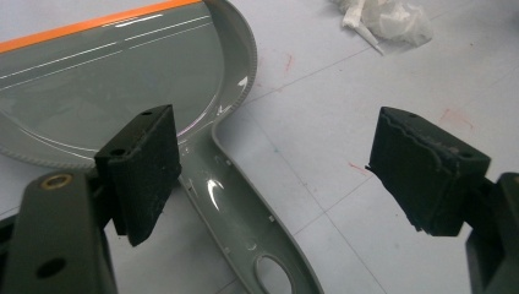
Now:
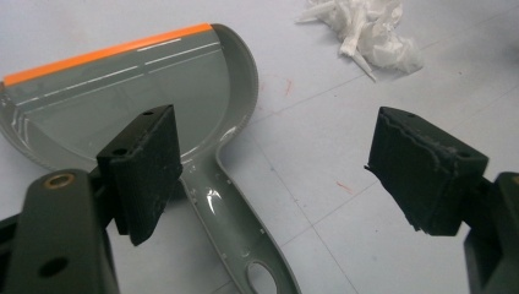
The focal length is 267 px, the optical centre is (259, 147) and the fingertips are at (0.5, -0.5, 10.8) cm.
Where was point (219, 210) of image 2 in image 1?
[219, 197]
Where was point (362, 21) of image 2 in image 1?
out of view
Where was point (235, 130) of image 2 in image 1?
[231, 108]
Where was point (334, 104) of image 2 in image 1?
[340, 79]
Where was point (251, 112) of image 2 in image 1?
[249, 90]
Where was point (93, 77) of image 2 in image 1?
[67, 54]
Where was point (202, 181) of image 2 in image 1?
[198, 164]
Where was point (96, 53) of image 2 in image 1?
[68, 26]
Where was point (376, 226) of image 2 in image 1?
[396, 209]
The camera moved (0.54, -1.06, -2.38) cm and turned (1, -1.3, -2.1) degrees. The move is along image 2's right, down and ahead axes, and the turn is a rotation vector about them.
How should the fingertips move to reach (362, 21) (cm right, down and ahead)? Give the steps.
Same point in image 1: out of view, so can't triangulate
Depth by eye ~ 26.9 cm
Right of the camera ~ 10.5 cm
Down from the camera ~ -12.8 cm
From the fingertips = (right, down, depth) - fingertips = (10.5, -12.8, 26.9) - (0.5, -0.5, 10.8) = (10.0, -12.3, 16.1) cm
If I closed now, would that point be between the fingertips? no
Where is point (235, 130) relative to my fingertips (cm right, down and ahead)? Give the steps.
Same point in image 1: (231, 108)
Lens distortion: small
With the camera's turn undone = (231, 108) rotated by (-1, 1.3, 2.1) degrees = (239, 112)
Shift in y = 112 - 130 = -18 px
Pixels from centre = 112 - 147 = -35 px
Depth = (focal length * move down - pixels from centre * move ahead) / shift = (267 * (-1.06) - (-35) * (-2.38)) / (-18) = (-283.02 - 83.3) / (-18) = -366.32 / (-18) = 20.4 cm
Right of the camera = (x - centre x) * depth / focal length = (235 - 259) * 20.4 / 267 = -1.8 cm
Down from the camera = (y - centre y) * depth / focal length = (130 - 147) * 20.4 / 267 = -1.3 cm
From the fingertips = (right, down, depth) - fingertips = (-1.8, -1.3, 20.4) - (0.5, -0.5, 10.8) = (-2.3, -0.8, 9.6) cm
If I closed now, would that point be between the fingertips? no
